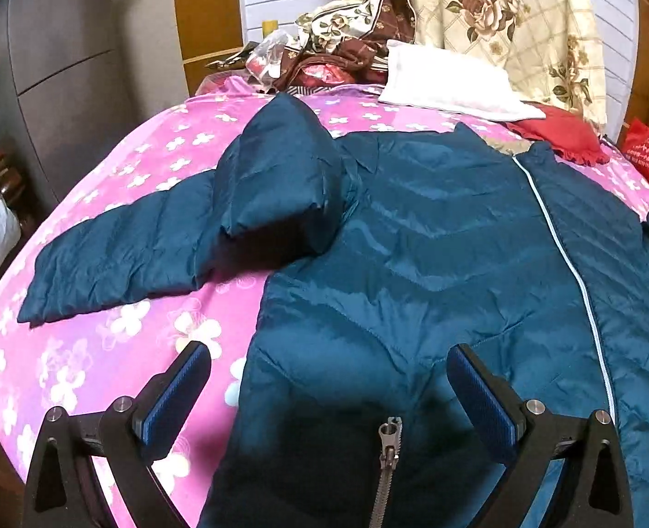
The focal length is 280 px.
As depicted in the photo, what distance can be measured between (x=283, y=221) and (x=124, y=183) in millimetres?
390

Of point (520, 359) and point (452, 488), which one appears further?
point (520, 359)

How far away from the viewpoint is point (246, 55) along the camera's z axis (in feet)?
2.47

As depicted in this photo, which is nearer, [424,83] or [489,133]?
[489,133]

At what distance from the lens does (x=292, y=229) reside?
0.20 m

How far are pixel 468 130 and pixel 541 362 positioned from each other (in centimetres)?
38.6

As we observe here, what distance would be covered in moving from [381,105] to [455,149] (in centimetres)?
32.7

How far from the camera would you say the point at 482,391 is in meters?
0.08

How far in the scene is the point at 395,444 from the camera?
12.5 centimetres

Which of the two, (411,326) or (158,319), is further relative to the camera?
(158,319)

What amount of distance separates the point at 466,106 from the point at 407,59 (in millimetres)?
252

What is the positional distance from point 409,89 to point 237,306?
661mm

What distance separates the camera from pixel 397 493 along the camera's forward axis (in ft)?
0.35

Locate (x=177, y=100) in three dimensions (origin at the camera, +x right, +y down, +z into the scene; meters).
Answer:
(-0.765, -0.850, 1.148)

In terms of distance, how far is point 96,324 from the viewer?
0.20m

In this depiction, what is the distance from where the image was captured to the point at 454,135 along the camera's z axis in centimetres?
36.1

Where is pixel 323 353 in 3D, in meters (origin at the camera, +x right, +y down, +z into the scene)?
(-0.001, 0.051, 0.157)

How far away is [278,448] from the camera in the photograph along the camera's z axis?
0.393 feet

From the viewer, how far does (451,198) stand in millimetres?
270

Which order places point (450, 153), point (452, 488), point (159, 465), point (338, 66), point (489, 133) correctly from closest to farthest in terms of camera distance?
point (452, 488), point (159, 465), point (450, 153), point (489, 133), point (338, 66)

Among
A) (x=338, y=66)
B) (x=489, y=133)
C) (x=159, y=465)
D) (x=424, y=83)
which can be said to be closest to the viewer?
(x=159, y=465)

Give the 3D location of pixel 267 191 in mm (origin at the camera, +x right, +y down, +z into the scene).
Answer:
(-36, -46, 171)

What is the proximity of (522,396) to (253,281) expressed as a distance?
214 mm
